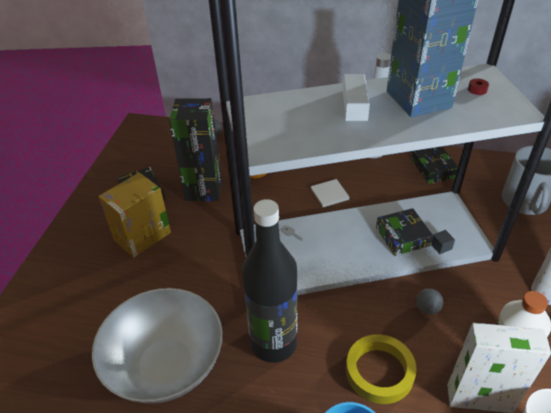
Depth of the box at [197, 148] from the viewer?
It's roughly 1011 millimetres from the lens.
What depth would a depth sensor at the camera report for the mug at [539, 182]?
It's 995 millimetres away.
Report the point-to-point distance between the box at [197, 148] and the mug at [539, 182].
Roughly 642 millimetres.
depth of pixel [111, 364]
It's 811 millimetres away.
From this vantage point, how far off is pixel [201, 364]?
It's about 823 millimetres away.
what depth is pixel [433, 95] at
Depth: 767 millimetres.
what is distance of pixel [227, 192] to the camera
Looks like 1123 millimetres.
